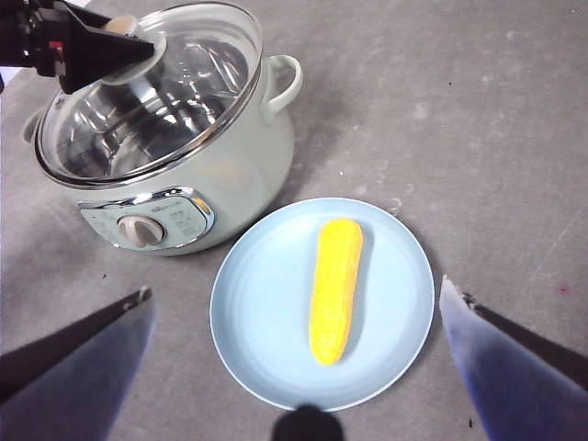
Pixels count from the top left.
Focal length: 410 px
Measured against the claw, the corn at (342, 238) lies right.
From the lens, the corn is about 0.375 m away.
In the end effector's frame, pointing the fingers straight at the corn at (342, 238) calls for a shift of 0.038 m right and 0.080 m down.
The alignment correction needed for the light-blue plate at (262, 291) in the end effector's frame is 0.037 m left and 0.137 m down.
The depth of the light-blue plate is 0.398 m.
